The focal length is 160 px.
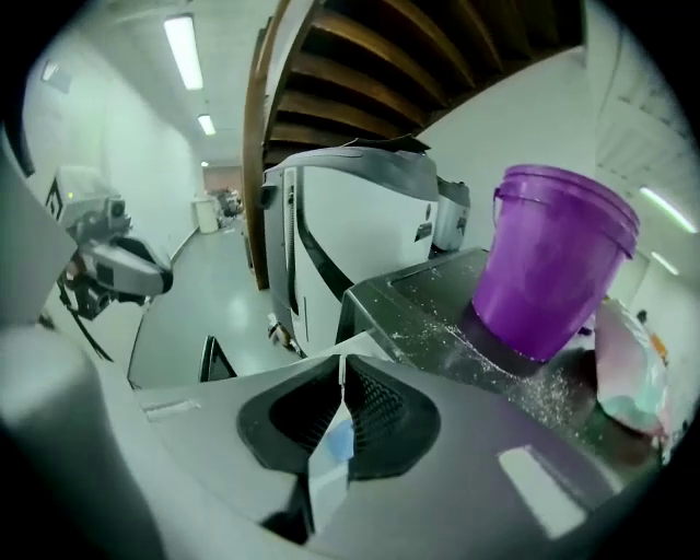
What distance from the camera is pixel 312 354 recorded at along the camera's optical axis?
689mm

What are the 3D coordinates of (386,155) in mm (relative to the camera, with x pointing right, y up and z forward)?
(92, 283, 336)

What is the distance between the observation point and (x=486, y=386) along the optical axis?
95 mm

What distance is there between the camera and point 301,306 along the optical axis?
2.004 ft

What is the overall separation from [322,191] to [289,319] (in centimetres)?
60.0

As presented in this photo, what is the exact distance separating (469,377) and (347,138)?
1.76 metres

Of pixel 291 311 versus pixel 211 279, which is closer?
pixel 291 311

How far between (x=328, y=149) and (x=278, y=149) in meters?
1.16

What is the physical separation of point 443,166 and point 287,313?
61.86 inches

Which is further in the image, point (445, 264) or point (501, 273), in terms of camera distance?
point (445, 264)

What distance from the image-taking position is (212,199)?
2.90 meters

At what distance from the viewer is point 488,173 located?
2.917 feet

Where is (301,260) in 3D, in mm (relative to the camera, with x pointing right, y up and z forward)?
(-151, 47, 525)

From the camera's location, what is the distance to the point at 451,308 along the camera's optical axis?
0.562 feet

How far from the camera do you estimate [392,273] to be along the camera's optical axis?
227 mm

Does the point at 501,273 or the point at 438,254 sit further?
the point at 438,254

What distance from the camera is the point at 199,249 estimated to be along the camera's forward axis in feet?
7.54

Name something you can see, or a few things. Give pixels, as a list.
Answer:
- thin white handle (327, 453)
- bucket (551, 257)
